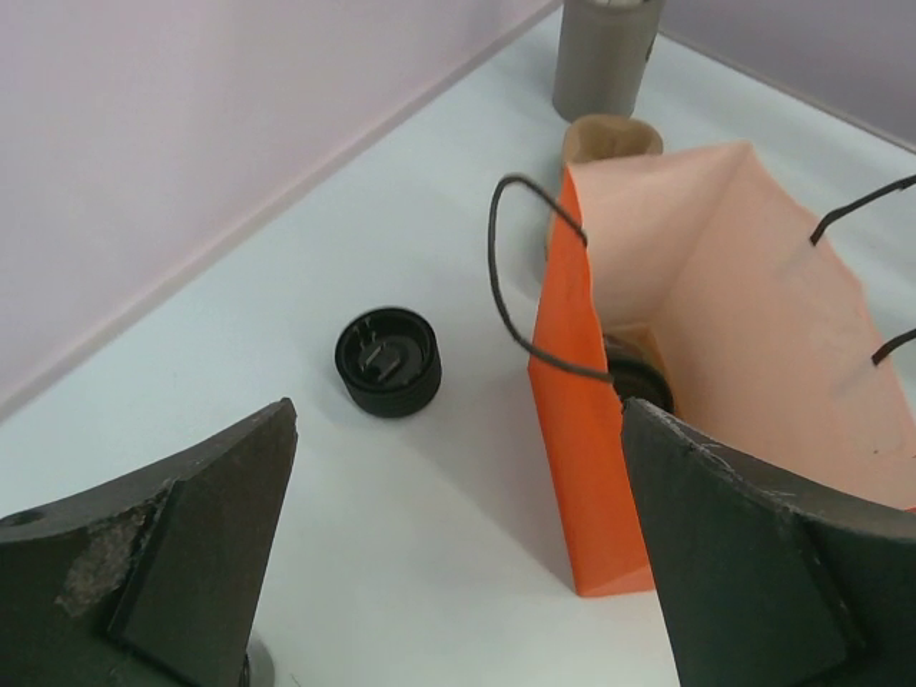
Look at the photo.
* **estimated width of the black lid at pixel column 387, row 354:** 9 centimeters.
